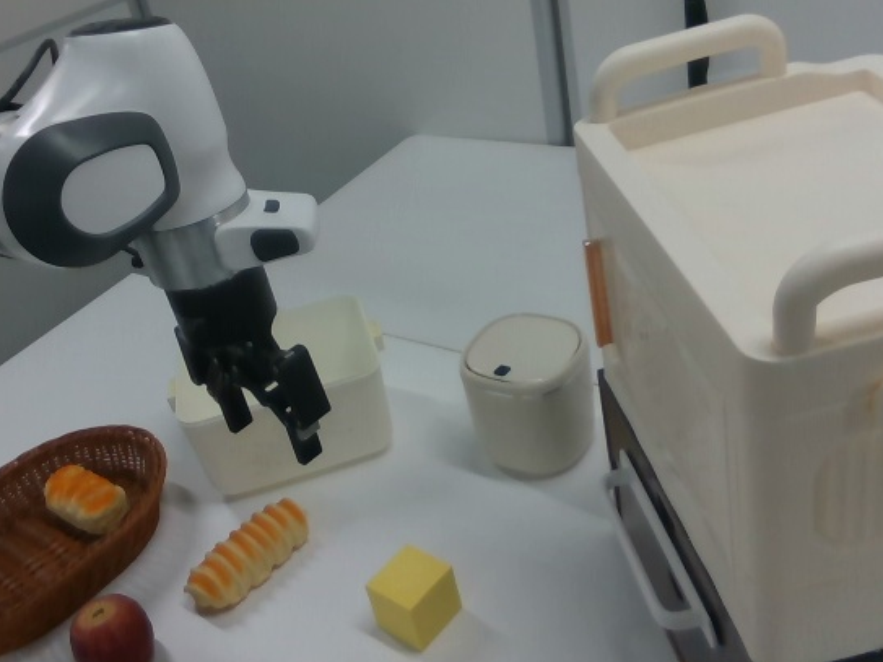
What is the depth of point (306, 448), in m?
0.762
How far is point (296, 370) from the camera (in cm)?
72.1
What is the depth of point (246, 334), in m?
0.724
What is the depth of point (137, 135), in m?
0.610
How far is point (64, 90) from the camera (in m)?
0.607
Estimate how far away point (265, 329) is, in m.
0.734
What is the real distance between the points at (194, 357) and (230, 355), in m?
0.062
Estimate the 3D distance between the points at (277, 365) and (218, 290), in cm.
6.8
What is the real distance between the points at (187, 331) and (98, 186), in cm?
16.2
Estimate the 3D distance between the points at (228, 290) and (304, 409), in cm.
10.4
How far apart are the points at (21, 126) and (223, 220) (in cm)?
14.5
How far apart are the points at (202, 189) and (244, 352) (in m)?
0.135
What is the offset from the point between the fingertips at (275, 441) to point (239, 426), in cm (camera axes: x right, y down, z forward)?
-3.3, -0.9, 2.7
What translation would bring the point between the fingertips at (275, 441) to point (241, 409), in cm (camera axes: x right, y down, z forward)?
-3.2, -2.5, 2.5
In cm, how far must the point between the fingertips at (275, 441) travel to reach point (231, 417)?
4.7
